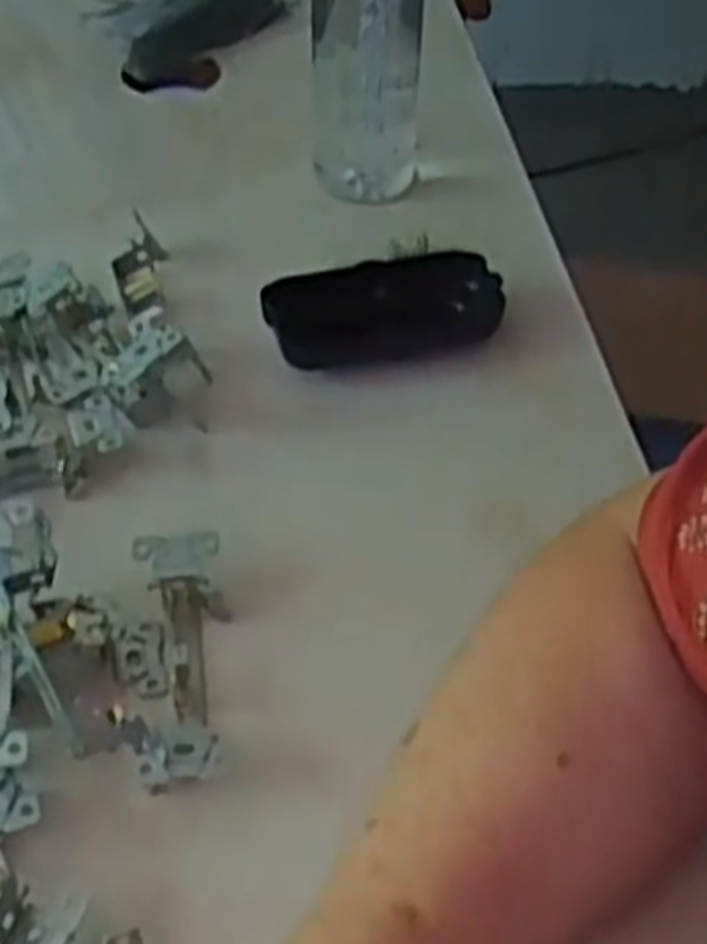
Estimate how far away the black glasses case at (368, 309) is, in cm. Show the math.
Edges: (265, 323), (502, 283)
True span ≈ 11.2 cm
Span in pixels = √((502 - 265)² + (323 - 283)²) = 240 px
Focal length ≈ 1240 px
Depth = focal length · true span / span in pixels = 1240 · 11.2 / 240 = 57.9 cm
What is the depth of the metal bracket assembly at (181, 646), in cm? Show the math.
Edges: (179, 533), (170, 786)
True span ≈ 9.0 cm
Span in pixels = √((179 - 170)² + (786 - 533)²) = 253 px
Depth = focal length · true span / span in pixels = 1240 · 9.0 / 253 = 44.1 cm
